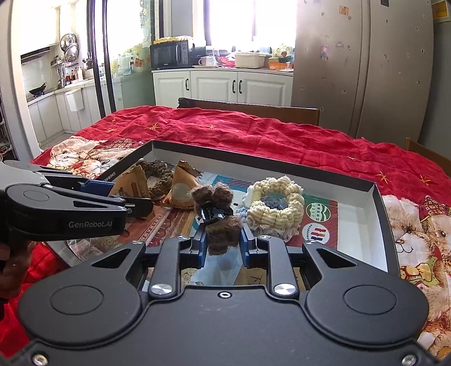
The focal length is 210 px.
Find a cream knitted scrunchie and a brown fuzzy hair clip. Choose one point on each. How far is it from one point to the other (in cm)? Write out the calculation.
Cream knitted scrunchie: pixel (275, 210), depth ~ 17.6 cm
Brown fuzzy hair clip: pixel (218, 217), depth ~ 13.6 cm
Gap across the image ~ 4.8 cm
Depth gap = 17.6 - 13.6 = 4.0 cm
Distance = sqrt(gap across the image**2 + depth gap**2) = sqrt(4.8**2 + 4.0**2) = 6.2 cm
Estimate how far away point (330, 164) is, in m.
0.316
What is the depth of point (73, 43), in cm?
233.0
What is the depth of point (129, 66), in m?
1.769
